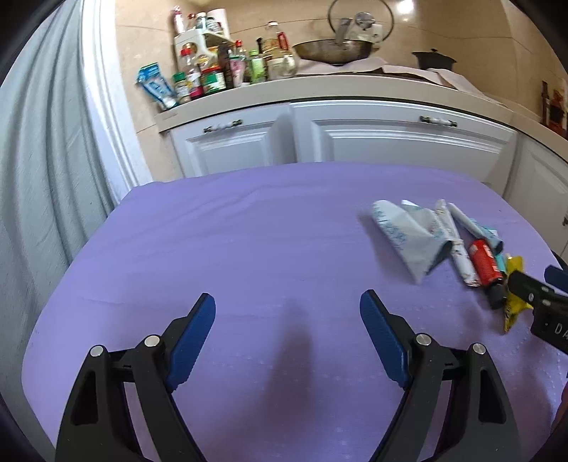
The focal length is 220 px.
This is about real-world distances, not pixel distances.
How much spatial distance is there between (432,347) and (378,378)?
0.229 feet

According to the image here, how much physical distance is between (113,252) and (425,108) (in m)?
0.739

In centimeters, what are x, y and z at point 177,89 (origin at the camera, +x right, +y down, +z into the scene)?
(-33.1, -45.1, 47.9)

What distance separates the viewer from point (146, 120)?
487 millimetres

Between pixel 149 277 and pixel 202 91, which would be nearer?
pixel 149 277

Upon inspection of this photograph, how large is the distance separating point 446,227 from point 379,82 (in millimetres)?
450

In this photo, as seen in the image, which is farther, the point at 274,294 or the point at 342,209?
the point at 342,209

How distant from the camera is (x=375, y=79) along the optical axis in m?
0.409

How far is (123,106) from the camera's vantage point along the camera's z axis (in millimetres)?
368

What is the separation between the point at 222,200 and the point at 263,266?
15.7cm

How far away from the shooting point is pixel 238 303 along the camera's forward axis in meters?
0.175

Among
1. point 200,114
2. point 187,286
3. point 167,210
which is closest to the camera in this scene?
point 187,286

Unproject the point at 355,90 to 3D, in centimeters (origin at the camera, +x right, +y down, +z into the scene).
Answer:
(17.4, -37.7, 43.9)

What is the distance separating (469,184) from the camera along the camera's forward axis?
0.911 feet

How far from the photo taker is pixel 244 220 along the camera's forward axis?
0.879 feet

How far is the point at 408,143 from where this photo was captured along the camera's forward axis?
0.478m

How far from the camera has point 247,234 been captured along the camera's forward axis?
0.246 meters

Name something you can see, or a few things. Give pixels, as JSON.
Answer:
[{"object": "wok", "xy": [329, 49]}, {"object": "grey curtain", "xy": [36, 160]}, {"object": "dark pot", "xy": [432, 59]}]
